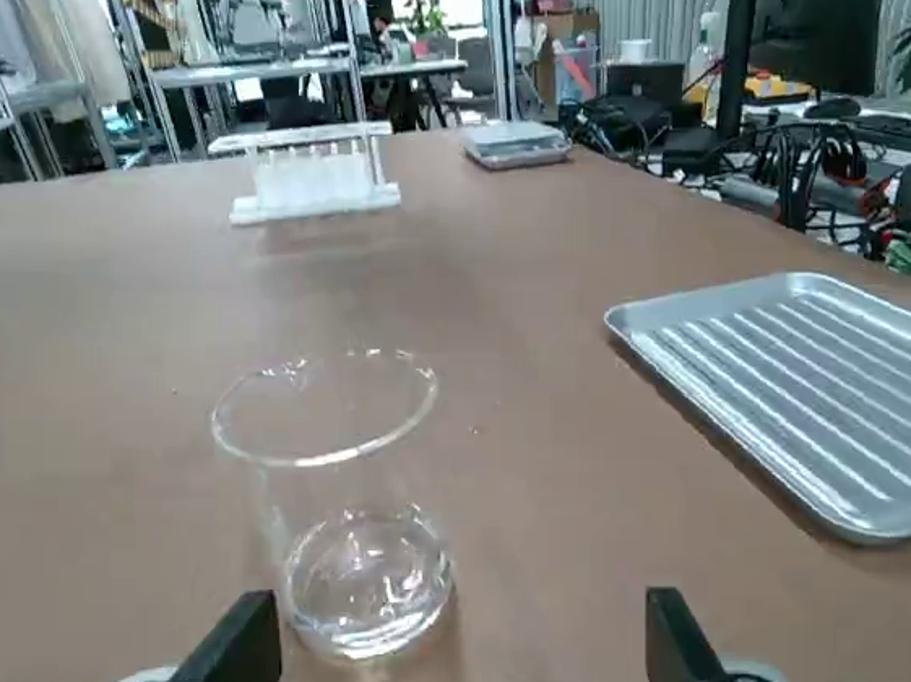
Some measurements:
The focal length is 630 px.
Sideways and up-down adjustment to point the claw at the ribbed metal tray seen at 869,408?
21.7cm right; 1.0cm up
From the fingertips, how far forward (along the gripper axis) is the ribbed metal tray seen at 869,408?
20.4cm
